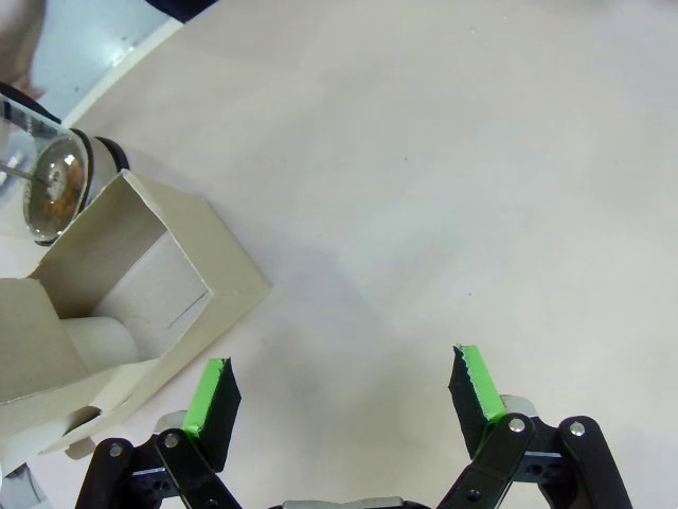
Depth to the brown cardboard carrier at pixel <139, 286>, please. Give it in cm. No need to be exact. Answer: 26 cm
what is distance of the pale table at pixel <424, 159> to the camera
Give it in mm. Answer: 242 mm
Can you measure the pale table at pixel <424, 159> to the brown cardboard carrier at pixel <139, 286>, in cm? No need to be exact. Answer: 23 cm
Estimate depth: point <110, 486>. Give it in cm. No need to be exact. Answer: 7 cm
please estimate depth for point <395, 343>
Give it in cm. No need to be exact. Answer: 24 cm
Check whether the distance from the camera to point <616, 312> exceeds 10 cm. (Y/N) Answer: Y
